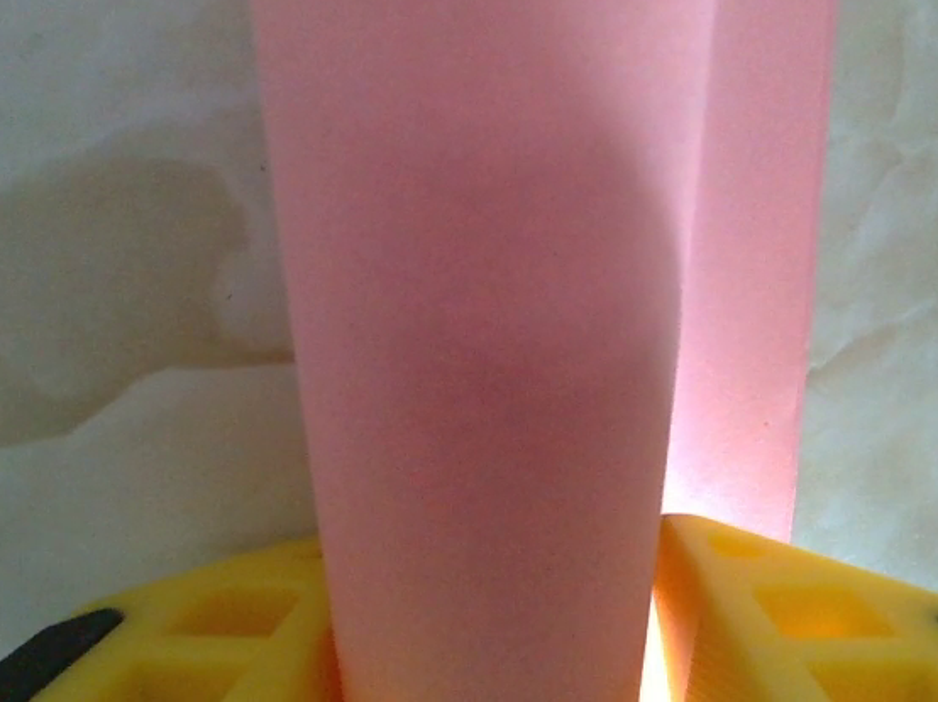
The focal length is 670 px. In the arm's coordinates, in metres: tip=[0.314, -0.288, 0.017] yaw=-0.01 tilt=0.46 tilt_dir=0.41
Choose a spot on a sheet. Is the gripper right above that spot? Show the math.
Sheet: at (483, 264)
Going straight down, the gripper lands at: (526, 544)
Error right in the picture ~ -0.016 m
Error up in the picture ~ 0.047 m
Picture right, in the arm's axes = (cos(yaw), sin(yaw)) = (cos(-0.01), sin(-0.01)) = (1.000, -0.010)
Picture up, in the arm's axes = (-sin(yaw), cos(yaw)) = (0.010, 1.000)
Move = error right * picture right + error up * picture up = -0.016 * (1.000, -0.010) + 0.047 * (0.010, 1.000) = (-0.016, 0.047) m
Goal = tip + move = (0.314, -0.288) + (-0.016, 0.047) = (0.298, -0.241) m
Length of the move = sqrt((-0.016)**2 + 0.047**2) = 0.050 m
Lined up (within 0.02 m)? 0.050 >= 0.02, so no
